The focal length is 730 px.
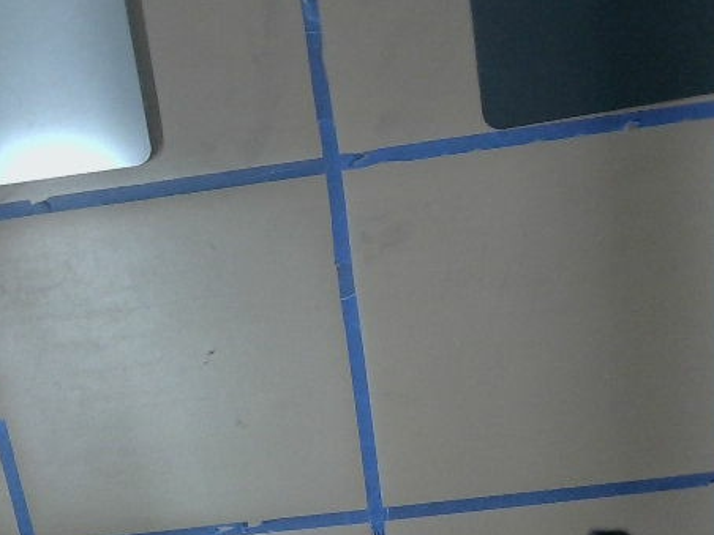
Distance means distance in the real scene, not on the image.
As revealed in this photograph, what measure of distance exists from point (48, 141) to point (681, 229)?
1.277 ft

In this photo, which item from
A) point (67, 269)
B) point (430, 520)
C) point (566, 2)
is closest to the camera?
point (566, 2)

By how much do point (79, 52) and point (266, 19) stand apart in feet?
0.36

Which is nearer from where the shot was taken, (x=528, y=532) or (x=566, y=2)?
(x=566, y=2)

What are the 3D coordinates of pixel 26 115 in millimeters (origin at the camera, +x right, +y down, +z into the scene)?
(-199, -91, 431)

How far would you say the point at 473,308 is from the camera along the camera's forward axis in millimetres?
473

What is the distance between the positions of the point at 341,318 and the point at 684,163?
0.23 meters

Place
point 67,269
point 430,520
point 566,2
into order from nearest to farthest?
point 566,2 < point 67,269 < point 430,520

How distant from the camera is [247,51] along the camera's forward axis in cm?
43.5

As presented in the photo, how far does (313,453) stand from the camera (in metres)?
0.49

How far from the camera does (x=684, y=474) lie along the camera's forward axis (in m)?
0.50

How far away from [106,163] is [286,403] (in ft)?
0.63

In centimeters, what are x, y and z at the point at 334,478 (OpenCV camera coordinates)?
(-1.6, 14.4, 49.7)

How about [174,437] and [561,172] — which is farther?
[174,437]

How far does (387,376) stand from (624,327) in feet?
0.50

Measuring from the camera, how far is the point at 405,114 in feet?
1.46

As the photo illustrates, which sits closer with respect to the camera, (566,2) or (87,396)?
(566,2)

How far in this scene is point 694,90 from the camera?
1.462 ft

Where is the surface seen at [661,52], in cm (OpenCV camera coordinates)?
(17.5, -12.4, 44.0)

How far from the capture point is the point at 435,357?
480mm

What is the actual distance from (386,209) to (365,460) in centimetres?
17.1

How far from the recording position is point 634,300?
0.47m

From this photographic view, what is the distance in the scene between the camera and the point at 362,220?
0.46 meters
